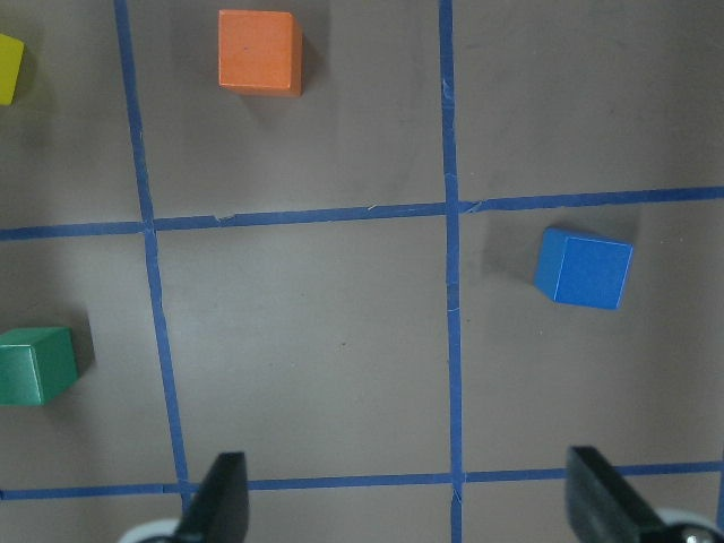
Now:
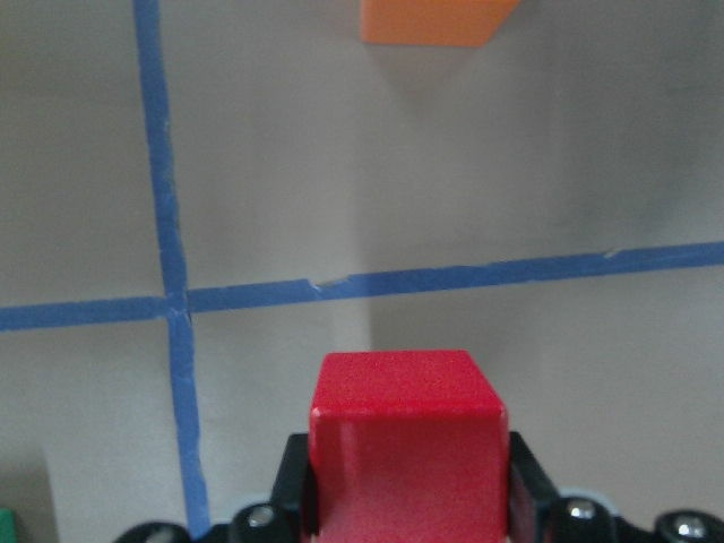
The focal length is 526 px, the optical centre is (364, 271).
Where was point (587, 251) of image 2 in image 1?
[358, 205]
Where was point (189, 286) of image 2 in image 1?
[154, 217]
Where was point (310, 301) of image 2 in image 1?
[215, 227]
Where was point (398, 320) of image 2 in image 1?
[260, 238]
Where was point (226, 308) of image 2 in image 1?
[173, 229]
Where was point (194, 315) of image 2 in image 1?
[157, 232]
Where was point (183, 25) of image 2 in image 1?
[148, 84]
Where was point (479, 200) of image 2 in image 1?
[300, 177]
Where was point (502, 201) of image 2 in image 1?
[312, 178]
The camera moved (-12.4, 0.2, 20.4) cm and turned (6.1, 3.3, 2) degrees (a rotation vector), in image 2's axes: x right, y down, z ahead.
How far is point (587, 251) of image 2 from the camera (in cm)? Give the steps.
Match in image 1: (358, 205)
Lens distortion: small
Without the rotation = (358, 205) rotated by (-6.1, -3.3, -2) degrees = (326, 262)
Disparity in x = 326 - 587 = -261 px
Pixels from centre = 326 - 364 = -38 px
Depth = (focal length · move right - pixels from centre · move ahead) / disparity = (526 · (-12.4) - (-38) · 20.4) / (-261) = (-6522.4 - (-775.2)) / (-261) = -5747.2 / (-261) = 22.0 cm
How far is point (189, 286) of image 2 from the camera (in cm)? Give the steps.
Match in image 1: (154, 217)
Lens distortion: small
Without the rotation = (154, 217) rotated by (-6.1, -3.3, -2) degrees = (118, 281)
Disparity in x = 118 - 189 = -71 px
Pixels from centre = 118 - 364 = -246 px
Depth = (focal length · move right - pixels from centre · move ahead) / disparity = (526 · (-12.4) - (-246) · 20.4) / (-71) = (-6522.4 - (-5018.4)) / (-71) = -1504 / (-71) = 21.2 cm
